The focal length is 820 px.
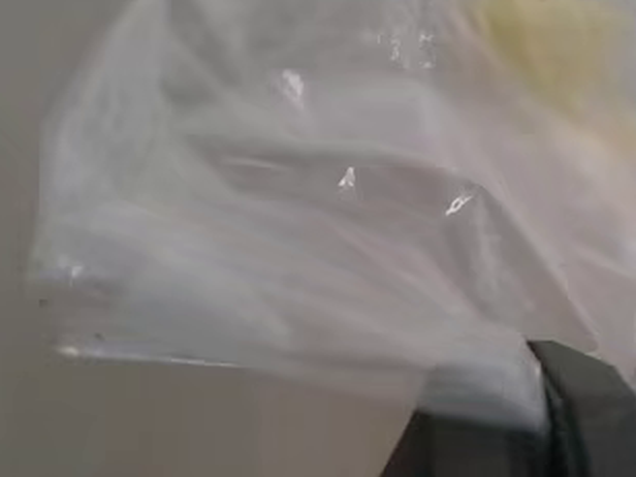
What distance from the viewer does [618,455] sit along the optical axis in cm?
6.6

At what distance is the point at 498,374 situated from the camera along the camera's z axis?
0.074 metres

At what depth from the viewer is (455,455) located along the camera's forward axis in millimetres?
68

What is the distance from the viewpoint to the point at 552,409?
74 mm

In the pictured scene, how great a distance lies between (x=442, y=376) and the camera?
2.86 inches

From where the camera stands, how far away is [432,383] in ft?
0.238
